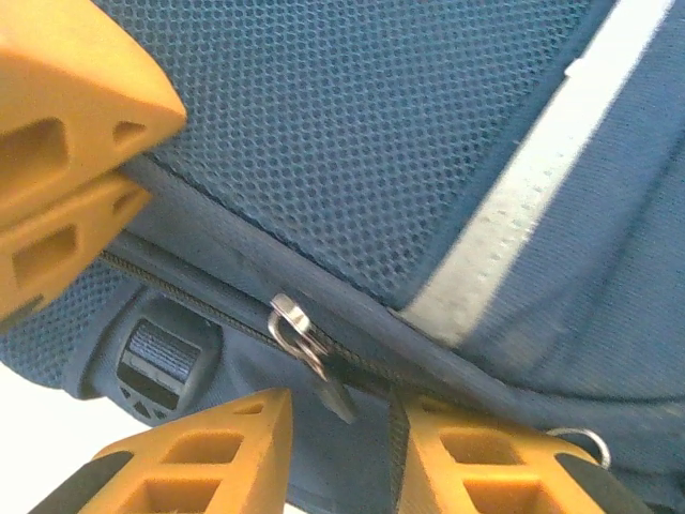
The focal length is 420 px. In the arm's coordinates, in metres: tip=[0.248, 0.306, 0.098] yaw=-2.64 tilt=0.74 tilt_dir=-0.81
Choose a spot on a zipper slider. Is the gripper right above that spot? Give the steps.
Zipper slider: pixel (305, 348)
Spot straight below the gripper: (348, 414)
Offset right in the image ≈ -0.006 m
Offset up in the image ≈ 0.014 m
Image right, in the arm's axes = (cos(yaw), sin(yaw)) = (cos(-2.64), sin(-2.64)) = (-0.877, -0.481)
Image up, in the arm's axes = (-sin(yaw), cos(yaw)) = (0.481, -0.877)
Move = offset right * image right + offset up * image up = -0.006 * (-0.877, -0.481) + 0.014 * (0.481, -0.877) = (0.012, -0.009) m
Target = tip + move = (0.248, 0.306) + (0.012, -0.009) = (0.260, 0.297) m
Distance to move = sqrt(0.012^2 + (-0.009)^2) = 0.015 m
Lined up (within 0.02 m)? 0.015 < 0.02, so yes
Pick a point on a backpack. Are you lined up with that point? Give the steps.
Backpack: pixel (445, 181)
Spot straight below the gripper: (348, 414)
Offset right in the image ≈ 0.023 m
Offset up in the image ≈ 0.044 m
Image right, in the arm's axes = (cos(yaw), sin(yaw)) = (cos(-2.64), sin(-2.64)) = (-0.877, -0.481)
Image up, in the arm's axes = (-sin(yaw), cos(yaw)) = (0.481, -0.877)
Move = offset right * image right + offset up * image up = 0.023 * (-0.877, -0.481) + 0.044 * (0.481, -0.877) = (0.001, -0.050) m
Target = tip + move = (0.248, 0.306) + (0.001, -0.050) = (0.249, 0.256) m
Distance to move = sqrt(0.001^2 + (-0.050)^2) = 0.050 m
Lined up (within 0.02 m)? 0.050 >= 0.02, so no
